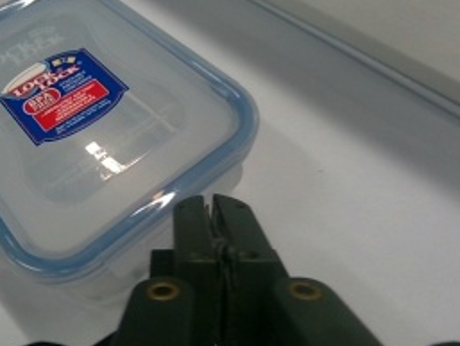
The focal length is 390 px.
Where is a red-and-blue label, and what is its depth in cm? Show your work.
Position in the image: (72, 126)
Edges: (18, 123), (103, 66)
Size in pixels = sqrt((103 - 18)^2 + (123 - 66)^2) = 102 px
Real size: about 3.5 cm
Depth = focal length * real size / size in pixels = 390 * 3.5 / 102 = 13.4 cm
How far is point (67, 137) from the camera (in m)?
0.124
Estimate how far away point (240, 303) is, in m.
0.079
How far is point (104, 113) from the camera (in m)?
0.128
